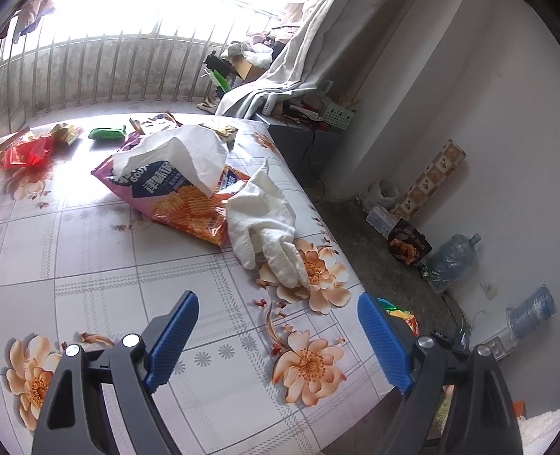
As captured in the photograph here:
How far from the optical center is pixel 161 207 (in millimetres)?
265

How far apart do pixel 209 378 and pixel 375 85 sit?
1460 mm

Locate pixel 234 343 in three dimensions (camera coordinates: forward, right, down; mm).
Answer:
(198, -43, 112)

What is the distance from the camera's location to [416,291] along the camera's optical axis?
1191 millimetres

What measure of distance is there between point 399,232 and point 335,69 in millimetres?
1014

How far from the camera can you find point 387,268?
1213mm

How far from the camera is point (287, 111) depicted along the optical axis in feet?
3.308

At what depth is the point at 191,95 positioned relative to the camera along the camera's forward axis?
70.47 inches

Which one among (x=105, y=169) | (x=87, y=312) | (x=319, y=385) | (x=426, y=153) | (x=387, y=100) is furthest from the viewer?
(x=426, y=153)

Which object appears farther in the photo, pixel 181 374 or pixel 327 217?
pixel 327 217

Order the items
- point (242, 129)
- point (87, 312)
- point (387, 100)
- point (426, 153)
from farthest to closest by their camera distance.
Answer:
point (426, 153)
point (387, 100)
point (242, 129)
point (87, 312)

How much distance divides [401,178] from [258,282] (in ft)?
5.769

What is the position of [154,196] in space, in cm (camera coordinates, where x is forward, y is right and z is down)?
(26.7, -16.4, -4.1)

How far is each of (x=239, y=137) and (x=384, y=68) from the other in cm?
112.2

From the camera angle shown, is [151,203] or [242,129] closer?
[151,203]

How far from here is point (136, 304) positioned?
0.598 ft

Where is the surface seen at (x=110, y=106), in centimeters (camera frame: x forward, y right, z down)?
(128.2, -135.8, -99.1)

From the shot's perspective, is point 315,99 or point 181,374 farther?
point 315,99

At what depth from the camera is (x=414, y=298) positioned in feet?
3.728

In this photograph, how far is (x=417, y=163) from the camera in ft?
4.972

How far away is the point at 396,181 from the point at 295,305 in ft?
5.742

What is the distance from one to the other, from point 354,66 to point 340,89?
0.182 m

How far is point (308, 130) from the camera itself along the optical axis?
0.995 metres
